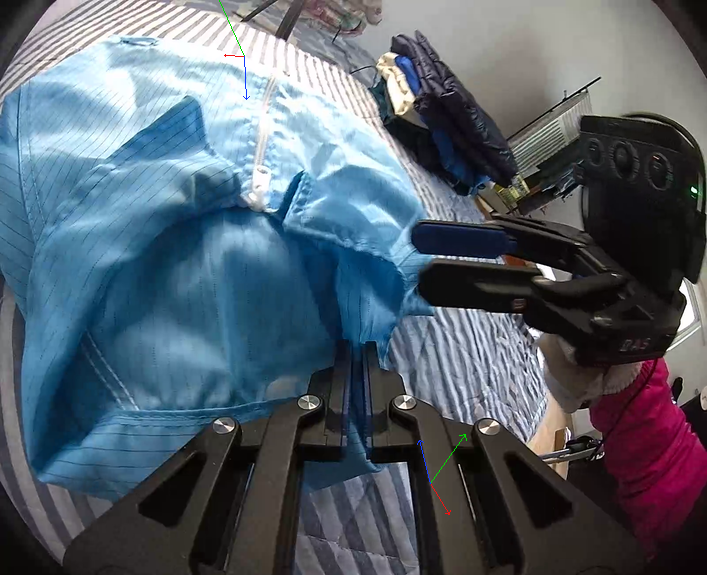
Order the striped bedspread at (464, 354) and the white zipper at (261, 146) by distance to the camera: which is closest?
The white zipper.
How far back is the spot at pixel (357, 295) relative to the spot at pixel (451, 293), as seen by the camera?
40 mm.
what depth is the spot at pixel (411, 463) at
63 mm.
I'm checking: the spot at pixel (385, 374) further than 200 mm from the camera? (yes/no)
No.
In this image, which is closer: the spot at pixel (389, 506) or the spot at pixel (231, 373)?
The spot at pixel (231, 373).
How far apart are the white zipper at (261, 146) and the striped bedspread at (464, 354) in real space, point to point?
262 mm.
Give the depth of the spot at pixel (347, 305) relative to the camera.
128 mm.
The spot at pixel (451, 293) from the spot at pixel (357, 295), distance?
50 mm.
